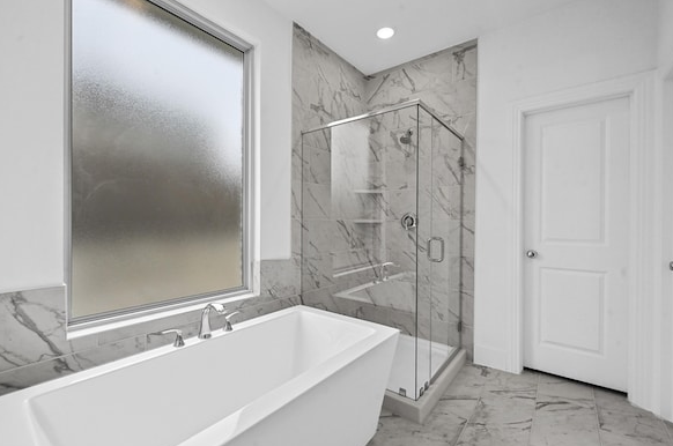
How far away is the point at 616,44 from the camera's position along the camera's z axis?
2169mm

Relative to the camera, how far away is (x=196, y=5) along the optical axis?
6.17 ft

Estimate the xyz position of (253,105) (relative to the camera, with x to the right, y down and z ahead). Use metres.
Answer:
(-0.58, -0.82, 2.28)

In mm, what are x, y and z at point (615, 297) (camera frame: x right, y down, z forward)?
(1924, 514, 2232)

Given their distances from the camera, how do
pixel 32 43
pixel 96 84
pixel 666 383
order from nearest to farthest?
pixel 32 43 → pixel 96 84 → pixel 666 383

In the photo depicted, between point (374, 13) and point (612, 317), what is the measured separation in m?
2.77

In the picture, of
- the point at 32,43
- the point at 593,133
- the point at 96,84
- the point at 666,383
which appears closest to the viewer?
the point at 32,43

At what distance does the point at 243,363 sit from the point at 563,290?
233cm

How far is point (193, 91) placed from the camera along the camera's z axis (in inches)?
78.1

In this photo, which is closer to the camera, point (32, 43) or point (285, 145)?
point (32, 43)

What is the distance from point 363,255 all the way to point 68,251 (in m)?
1.65

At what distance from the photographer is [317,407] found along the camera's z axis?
121 centimetres

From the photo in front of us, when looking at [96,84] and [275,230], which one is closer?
[96,84]

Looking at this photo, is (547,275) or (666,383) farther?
(547,275)

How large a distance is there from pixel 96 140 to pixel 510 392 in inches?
115

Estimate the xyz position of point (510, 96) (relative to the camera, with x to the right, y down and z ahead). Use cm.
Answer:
(137, -100, 257)

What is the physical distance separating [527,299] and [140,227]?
109 inches

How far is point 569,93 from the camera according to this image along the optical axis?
7.66ft

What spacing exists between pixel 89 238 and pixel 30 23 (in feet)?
2.96

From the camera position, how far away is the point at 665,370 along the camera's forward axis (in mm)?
1935

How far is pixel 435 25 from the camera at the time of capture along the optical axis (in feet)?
8.54

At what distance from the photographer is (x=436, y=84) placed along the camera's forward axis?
2.99 m

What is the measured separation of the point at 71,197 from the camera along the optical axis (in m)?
1.48
